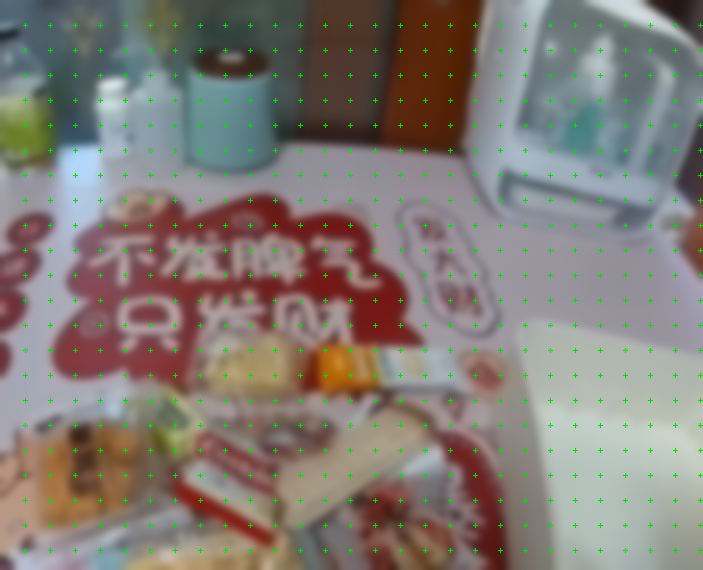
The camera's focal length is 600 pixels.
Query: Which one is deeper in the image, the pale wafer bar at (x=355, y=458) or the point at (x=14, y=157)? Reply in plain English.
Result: The point at (x=14, y=157) is further.
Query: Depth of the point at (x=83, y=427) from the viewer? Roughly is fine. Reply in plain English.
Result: Approximately 14 inches.
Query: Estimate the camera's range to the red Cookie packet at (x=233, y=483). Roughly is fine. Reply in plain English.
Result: That's 13 inches.
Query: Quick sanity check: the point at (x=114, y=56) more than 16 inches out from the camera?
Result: Yes.
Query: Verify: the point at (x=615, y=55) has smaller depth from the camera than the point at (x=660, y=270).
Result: Yes.
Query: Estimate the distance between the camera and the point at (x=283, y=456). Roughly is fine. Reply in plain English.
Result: 16 inches, roughly.
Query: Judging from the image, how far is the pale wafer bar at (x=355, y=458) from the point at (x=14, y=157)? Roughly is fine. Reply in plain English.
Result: It's about 22 inches.
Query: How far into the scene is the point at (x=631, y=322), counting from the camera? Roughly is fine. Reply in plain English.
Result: Roughly 25 inches from the viewpoint.
